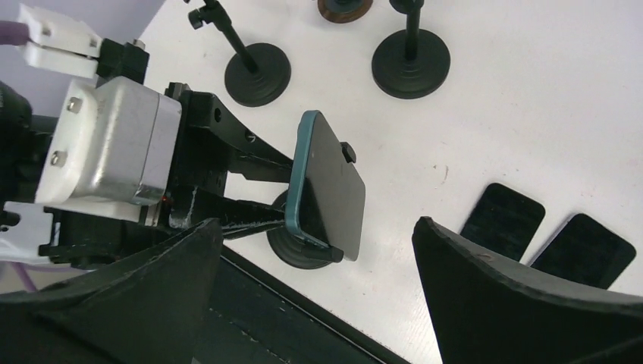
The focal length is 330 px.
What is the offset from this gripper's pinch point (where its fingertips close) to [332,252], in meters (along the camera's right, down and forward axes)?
(0.008, 0.027, 0.067)

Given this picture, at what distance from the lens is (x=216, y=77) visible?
22.26 inches

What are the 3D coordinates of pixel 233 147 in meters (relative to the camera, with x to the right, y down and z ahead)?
(-0.053, -0.023, 0.198)

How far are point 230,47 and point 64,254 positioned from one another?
1.579 ft

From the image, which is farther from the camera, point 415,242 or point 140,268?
point 415,242

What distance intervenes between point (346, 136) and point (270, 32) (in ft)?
0.81

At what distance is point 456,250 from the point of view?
10.1 cm

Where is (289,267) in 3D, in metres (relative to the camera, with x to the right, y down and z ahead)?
(-0.045, 0.112, 0.446)

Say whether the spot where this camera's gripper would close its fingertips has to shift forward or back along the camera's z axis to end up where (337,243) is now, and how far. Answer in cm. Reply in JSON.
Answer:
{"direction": "forward", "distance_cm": 7.4}

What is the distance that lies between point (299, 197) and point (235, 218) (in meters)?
0.05

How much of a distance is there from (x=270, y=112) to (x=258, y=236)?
0.646 ft

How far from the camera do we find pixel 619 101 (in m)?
0.41

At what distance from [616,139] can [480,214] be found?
7.46 inches

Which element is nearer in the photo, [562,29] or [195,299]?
[195,299]

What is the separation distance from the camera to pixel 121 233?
0.616 feet

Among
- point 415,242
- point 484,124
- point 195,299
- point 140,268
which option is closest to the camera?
point 140,268

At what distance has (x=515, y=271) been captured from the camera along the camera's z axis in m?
0.08

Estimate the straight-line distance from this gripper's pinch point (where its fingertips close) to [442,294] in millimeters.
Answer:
60

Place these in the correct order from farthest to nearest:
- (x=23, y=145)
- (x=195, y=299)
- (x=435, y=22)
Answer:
(x=435, y=22), (x=23, y=145), (x=195, y=299)

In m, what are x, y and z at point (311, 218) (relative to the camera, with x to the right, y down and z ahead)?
(-0.006, 0.019, 0.179)

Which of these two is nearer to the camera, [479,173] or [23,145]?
[23,145]

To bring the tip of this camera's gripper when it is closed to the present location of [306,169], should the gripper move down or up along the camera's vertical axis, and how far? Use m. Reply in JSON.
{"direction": "up", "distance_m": 0.026}

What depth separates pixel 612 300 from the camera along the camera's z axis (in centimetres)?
5.3

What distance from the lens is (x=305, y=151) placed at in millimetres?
174

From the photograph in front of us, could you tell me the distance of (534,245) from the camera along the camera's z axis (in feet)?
1.27

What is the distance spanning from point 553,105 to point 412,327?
339mm

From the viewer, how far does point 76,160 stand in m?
0.12
